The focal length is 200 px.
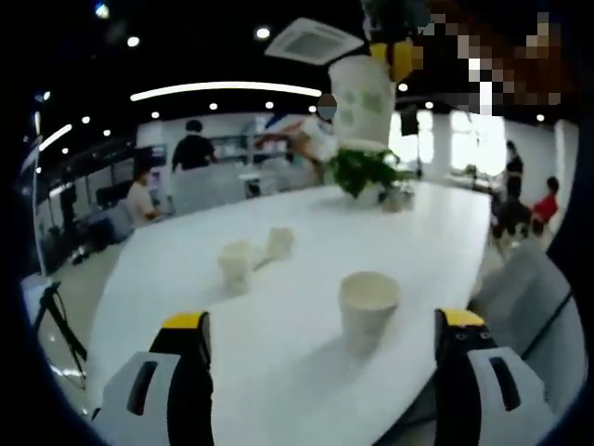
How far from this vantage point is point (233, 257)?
12.59 inches

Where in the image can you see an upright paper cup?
[368, 307]

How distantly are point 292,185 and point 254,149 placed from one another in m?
2.682

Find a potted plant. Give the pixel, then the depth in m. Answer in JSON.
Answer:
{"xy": [362, 172], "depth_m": 0.797}

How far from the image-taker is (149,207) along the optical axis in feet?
5.271

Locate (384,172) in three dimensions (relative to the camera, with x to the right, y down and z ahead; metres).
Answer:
(0.293, -0.244, 0.802)

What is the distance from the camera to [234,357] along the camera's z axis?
8.35 inches

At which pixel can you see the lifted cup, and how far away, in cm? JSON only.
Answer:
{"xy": [362, 98], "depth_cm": 13.9}

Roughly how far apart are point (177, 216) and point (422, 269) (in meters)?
1.186

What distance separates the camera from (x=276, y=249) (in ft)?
1.498

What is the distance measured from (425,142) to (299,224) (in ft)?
17.440

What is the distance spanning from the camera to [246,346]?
234mm

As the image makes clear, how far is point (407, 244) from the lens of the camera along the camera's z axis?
51.9 cm

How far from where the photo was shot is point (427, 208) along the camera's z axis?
87.0cm

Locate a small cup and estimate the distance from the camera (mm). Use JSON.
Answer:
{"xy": [279, 242], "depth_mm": 450}

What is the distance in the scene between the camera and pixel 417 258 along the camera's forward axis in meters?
0.443

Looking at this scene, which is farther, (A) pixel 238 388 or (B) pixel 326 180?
(B) pixel 326 180

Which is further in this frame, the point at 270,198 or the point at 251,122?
the point at 251,122

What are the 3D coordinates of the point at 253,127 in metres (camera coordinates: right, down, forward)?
(-1.722, -2.745, 4.698)

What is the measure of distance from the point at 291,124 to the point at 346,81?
236.40 inches

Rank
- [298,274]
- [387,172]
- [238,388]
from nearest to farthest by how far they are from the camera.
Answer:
[238,388], [298,274], [387,172]

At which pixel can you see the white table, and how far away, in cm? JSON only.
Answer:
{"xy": [186, 251], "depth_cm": 52.4}
